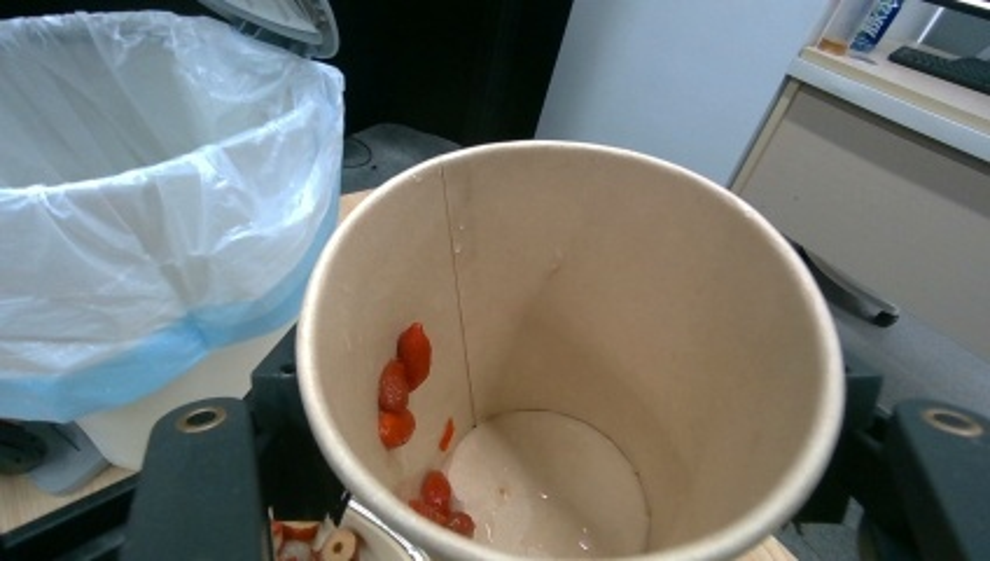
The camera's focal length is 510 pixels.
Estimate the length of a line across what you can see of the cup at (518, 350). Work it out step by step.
Actual size ≈ 7.2 cm
Opposite edges: (297, 350), (839, 350)
Size in pixels = 839 - 297 = 542 px
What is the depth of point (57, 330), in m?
0.221
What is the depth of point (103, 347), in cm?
23.6
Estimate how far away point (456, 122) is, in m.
1.745
